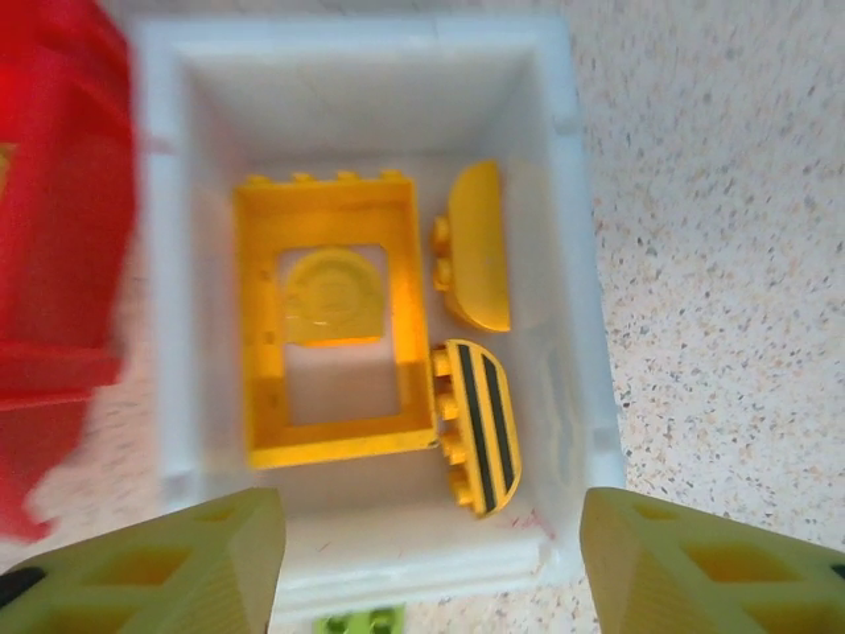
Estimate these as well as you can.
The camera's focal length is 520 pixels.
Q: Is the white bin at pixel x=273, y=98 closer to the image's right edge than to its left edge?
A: No
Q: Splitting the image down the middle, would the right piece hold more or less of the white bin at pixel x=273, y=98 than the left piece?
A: Less
